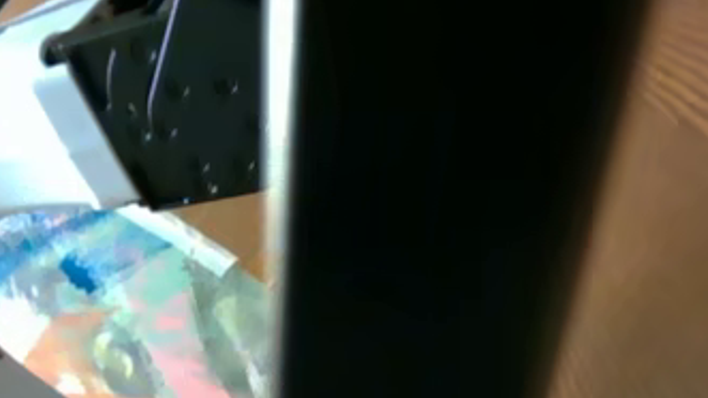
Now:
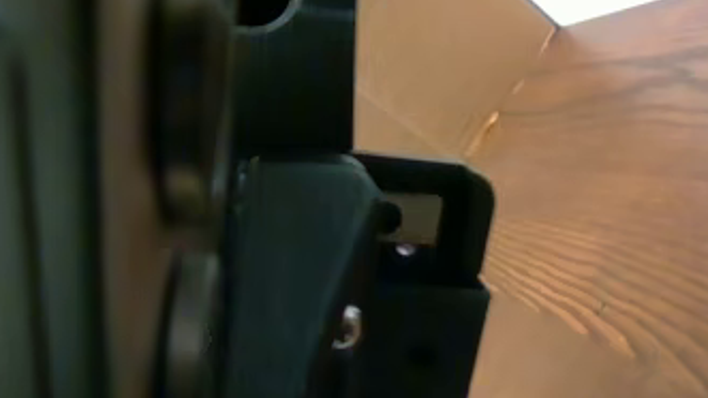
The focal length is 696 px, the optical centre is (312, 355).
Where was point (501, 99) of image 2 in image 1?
out of view
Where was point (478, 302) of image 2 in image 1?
moved
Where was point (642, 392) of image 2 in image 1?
out of view
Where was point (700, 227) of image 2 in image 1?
out of view
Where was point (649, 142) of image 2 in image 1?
out of view
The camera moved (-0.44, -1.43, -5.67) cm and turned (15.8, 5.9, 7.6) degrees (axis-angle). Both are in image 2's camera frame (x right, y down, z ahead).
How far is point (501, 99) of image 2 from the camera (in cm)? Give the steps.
Match in image 1: out of view, so can't triangulate
Depth ≈ 91.7 cm
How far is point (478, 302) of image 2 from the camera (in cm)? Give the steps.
Match in image 1: it moved, so can't triangulate
Depth ≈ 12.5 cm
